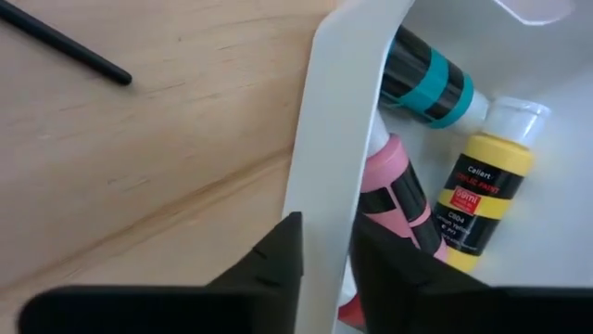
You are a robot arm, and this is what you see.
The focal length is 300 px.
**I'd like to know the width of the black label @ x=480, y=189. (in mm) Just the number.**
16

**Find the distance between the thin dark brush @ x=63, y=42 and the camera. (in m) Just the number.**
0.098

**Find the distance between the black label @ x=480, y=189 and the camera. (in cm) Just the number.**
16.0

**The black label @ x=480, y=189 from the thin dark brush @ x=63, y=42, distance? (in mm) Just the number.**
193

